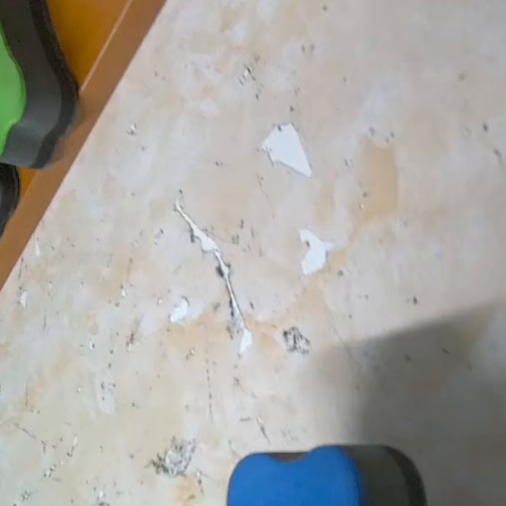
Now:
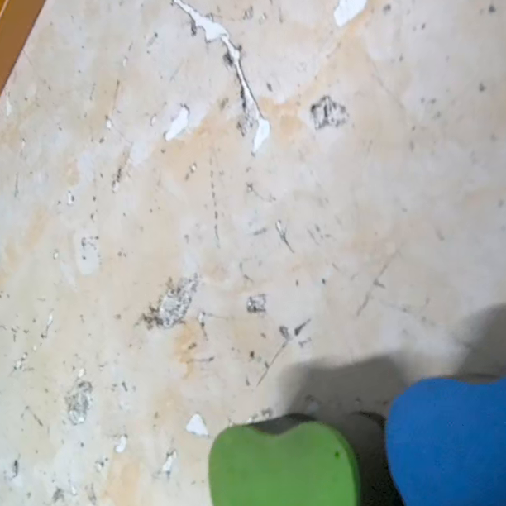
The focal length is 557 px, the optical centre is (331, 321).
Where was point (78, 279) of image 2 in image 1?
[98, 415]
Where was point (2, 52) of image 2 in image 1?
[32, 207]
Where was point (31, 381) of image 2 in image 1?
[59, 490]
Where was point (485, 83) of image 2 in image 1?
[409, 357]
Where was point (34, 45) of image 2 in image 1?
[59, 204]
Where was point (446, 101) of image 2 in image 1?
[382, 361]
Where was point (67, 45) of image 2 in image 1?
[88, 214]
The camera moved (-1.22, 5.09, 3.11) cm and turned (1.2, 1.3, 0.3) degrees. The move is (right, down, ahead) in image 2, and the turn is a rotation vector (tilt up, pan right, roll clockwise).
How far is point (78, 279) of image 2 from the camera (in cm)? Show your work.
Same point in image 1: (98, 415)
Lens distortion: small, but non-square pixels can throw off triangulation
Depth ≈ 17.7 cm
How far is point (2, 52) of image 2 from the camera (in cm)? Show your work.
Same point in image 1: (32, 207)
Lens distortion: small, but non-square pixels can throw off triangulation
Depth ≈ 19.6 cm
